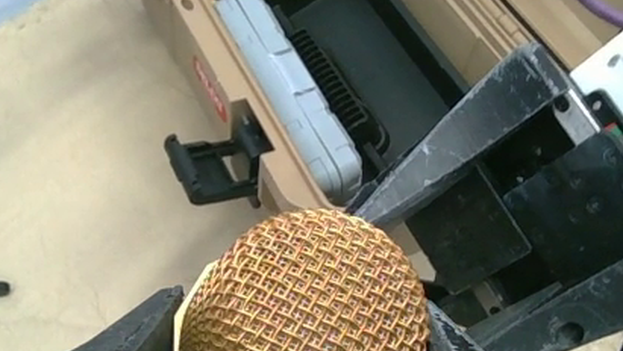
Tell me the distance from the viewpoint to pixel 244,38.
approximately 0.528m

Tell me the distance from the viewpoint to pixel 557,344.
approximately 0.211m

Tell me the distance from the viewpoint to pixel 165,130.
approximately 0.656m

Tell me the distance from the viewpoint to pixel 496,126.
approximately 0.219m

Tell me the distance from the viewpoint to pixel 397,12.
approximately 0.630m

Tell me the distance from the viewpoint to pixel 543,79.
approximately 0.210m

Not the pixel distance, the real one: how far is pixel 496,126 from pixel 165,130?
approximately 0.484m

